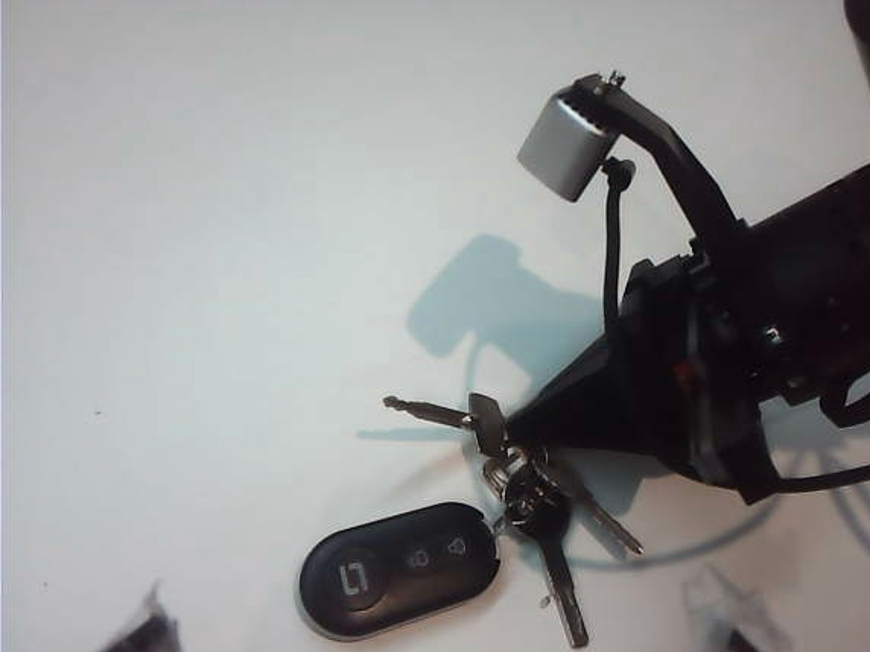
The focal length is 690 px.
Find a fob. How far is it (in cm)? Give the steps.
Location: (376, 576)
Endpoints: (299, 602), (493, 537)
Span in pixels = sqrt((493 - 299)^2 + (602 - 537)^2) = 205 px
Real span ≈ 6.9 cm
Distance from the camera = focal length * real span / span in pixels = 690 * 6.9 / 205 = 23.2 cm
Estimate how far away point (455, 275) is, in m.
0.32
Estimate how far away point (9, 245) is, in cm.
26.8
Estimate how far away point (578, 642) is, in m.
0.25
